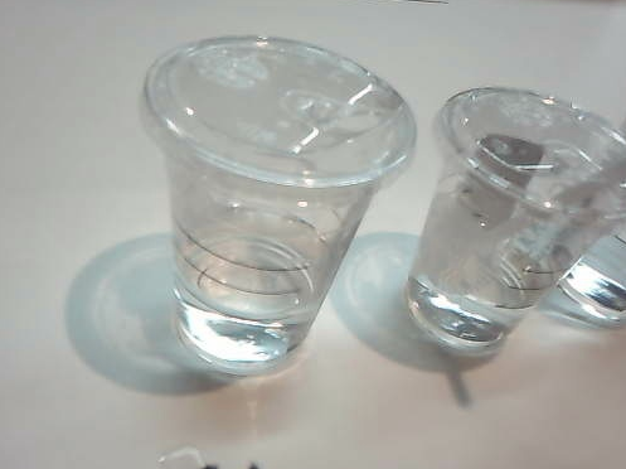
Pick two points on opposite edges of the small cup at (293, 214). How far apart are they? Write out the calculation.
Real size ≈ 12.1 cm
Edge pixels: (266, 38), (311, 323)
Apparent size = √((311 - 266)² + (323 - 38)²) = 289 px
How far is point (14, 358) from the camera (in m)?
0.249
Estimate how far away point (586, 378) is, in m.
0.299
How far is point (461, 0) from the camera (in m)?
0.696
